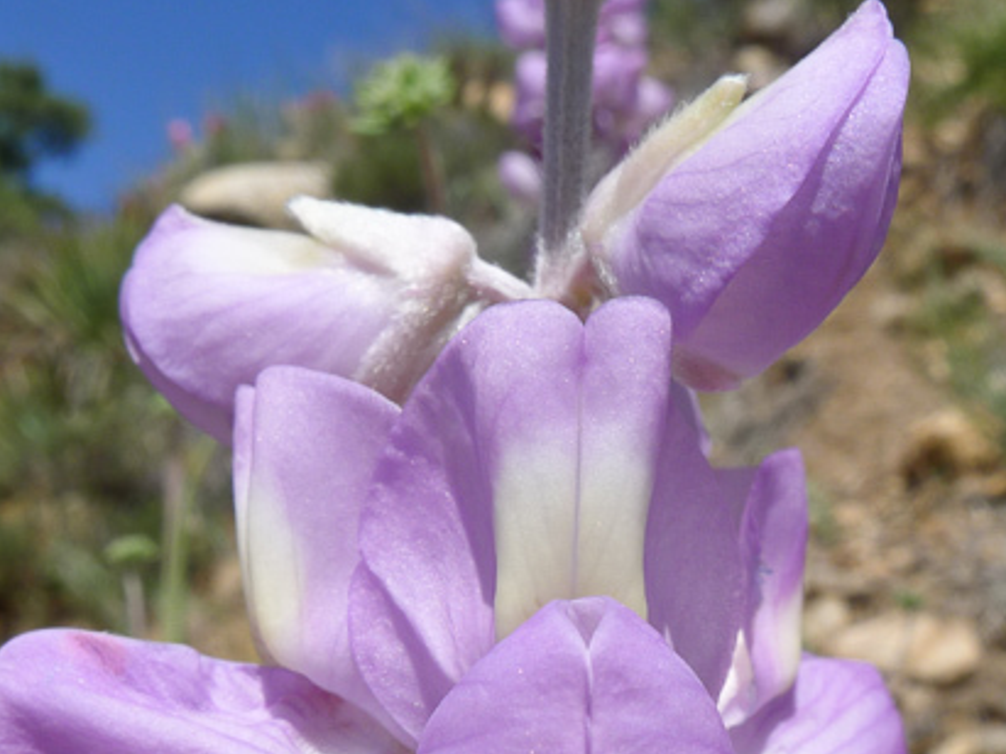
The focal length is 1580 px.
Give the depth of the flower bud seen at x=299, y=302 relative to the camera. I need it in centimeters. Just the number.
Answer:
5.1
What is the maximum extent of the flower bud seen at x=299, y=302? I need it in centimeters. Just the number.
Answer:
1.3
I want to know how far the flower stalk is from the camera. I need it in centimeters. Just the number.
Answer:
5.0
